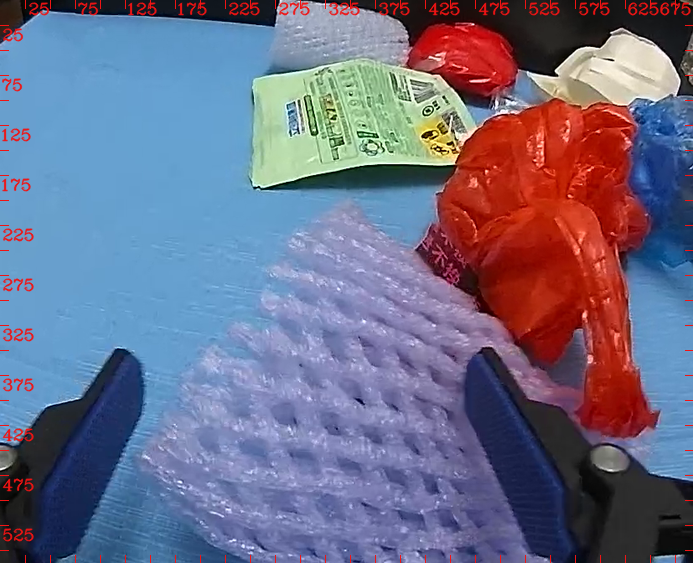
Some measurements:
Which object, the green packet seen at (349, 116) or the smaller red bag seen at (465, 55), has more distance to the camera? the smaller red bag
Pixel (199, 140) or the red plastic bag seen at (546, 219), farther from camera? pixel (199, 140)
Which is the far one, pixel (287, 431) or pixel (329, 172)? pixel (329, 172)
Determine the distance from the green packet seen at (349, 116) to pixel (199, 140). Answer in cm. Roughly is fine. 8 centimeters
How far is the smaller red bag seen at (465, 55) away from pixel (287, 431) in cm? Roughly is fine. 28 centimeters
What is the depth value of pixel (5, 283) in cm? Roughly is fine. 17 centimeters
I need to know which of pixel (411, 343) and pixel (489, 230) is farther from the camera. pixel (489, 230)
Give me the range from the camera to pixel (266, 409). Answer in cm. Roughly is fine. 10 centimeters
